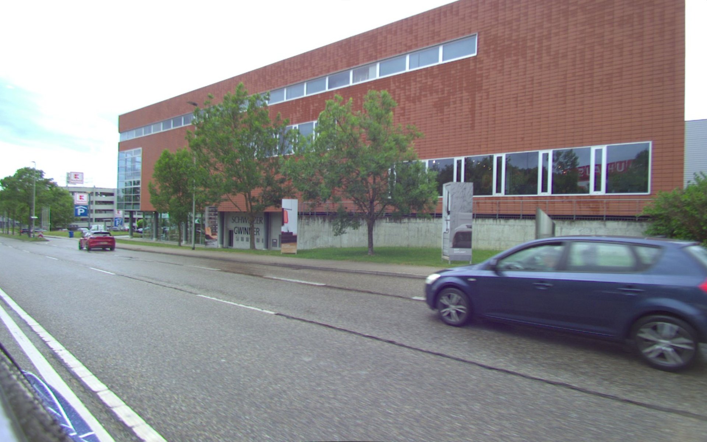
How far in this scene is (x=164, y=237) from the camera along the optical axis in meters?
51.2

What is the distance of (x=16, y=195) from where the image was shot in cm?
5029

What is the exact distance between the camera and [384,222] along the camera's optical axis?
2500cm

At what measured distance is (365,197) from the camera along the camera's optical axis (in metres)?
18.0

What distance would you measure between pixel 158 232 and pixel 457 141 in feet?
142

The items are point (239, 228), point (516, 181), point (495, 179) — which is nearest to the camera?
point (495, 179)

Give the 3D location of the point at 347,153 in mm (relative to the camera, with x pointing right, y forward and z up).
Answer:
(-50, 18278, 3198)

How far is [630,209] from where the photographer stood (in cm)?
1855

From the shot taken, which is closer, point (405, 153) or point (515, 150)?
point (405, 153)

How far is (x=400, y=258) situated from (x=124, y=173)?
5102cm

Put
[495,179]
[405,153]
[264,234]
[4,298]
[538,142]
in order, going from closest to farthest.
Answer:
[4,298]
[405,153]
[538,142]
[495,179]
[264,234]

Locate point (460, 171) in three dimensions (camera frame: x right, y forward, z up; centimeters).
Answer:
(727, 2372, 303)

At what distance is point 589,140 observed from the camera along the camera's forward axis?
772 inches

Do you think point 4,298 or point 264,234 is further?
point 264,234

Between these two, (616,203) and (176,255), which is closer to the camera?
(616,203)

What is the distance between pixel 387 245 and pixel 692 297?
21009mm

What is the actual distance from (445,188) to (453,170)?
379 inches

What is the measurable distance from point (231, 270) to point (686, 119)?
71.3ft

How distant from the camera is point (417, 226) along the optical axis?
77.4 feet

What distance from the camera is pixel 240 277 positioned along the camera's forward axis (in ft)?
39.7

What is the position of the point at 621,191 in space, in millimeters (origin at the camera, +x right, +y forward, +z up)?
(16758, 22567, 1685)

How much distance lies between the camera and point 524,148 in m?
21.5

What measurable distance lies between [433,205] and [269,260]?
8.16 metres
